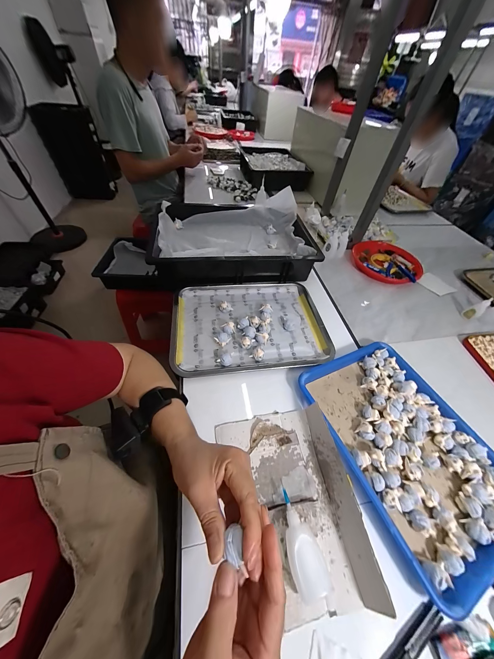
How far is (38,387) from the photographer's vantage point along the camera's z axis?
0.656 feet

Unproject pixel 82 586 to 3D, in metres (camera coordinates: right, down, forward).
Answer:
(-0.137, 0.214, 0.177)

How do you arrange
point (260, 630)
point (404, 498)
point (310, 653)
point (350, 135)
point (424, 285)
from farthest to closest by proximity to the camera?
point (350, 135)
point (424, 285)
point (404, 498)
point (310, 653)
point (260, 630)

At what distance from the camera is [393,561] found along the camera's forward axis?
0.952 feet

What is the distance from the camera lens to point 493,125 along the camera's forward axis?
5.154ft

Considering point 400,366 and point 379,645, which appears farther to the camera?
point 400,366

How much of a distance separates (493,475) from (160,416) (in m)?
0.502

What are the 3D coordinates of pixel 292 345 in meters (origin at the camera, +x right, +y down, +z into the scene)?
(0.103, 0.037, 0.481)

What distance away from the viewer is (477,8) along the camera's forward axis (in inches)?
14.87

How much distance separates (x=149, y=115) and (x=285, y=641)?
8.111 feet

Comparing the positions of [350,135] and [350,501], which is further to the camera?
[350,135]

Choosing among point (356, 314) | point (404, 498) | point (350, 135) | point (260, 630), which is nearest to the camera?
point (260, 630)

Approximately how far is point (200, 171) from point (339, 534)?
2640 mm

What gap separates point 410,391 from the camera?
15.53 inches

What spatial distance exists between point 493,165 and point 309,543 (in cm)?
266.8

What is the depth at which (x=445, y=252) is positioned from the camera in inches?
32.25

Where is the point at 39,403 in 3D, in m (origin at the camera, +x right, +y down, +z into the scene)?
(-0.190, 0.068, 0.195)

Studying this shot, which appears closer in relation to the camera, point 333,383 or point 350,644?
point 350,644

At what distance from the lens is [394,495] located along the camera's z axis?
1.009ft

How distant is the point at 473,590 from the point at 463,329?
0.526 meters

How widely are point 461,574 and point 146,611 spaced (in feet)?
1.241

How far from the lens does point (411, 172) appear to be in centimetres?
127.2

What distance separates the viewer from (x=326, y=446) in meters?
0.333
